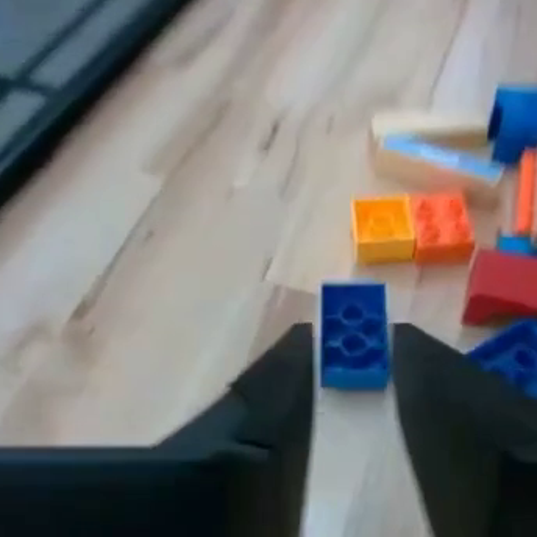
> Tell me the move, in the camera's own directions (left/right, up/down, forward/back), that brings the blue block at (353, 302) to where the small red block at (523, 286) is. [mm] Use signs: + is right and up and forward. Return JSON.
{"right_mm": 80, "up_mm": 8, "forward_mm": -12}
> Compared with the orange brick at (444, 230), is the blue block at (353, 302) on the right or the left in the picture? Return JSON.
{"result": "left"}
